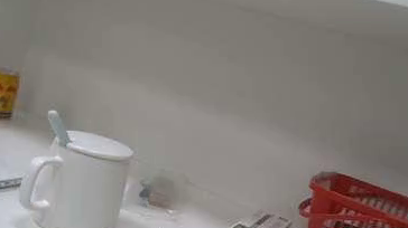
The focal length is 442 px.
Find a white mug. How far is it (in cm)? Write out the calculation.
Location: (82, 186)
Opposite edges: (31, 163), (122, 198)
Span in the image = √((122 - 31)² + (198 - 163)²) = 97 px
True span ≈ 10.3 cm
Distance from the camera = focal length · true span / span in the image = 442 · 10.3 / 97 = 46.9 cm
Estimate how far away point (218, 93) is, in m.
0.774
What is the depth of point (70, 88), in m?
0.905
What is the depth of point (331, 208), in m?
0.527
